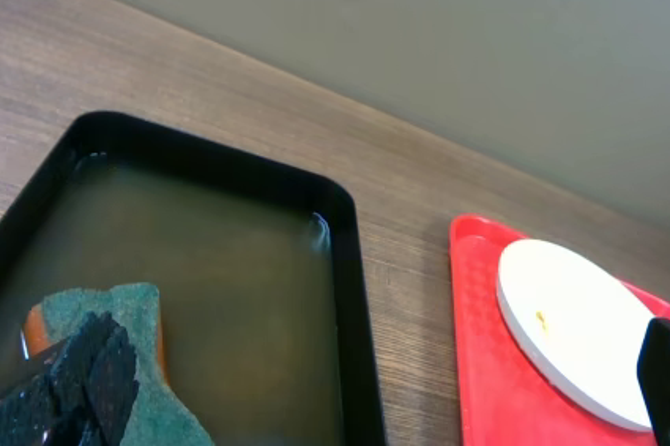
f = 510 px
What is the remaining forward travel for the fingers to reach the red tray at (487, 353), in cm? 19.4 cm
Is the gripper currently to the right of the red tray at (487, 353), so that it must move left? no
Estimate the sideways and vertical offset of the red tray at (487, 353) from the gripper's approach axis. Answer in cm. 7.3 cm to the right, 20.5 cm down
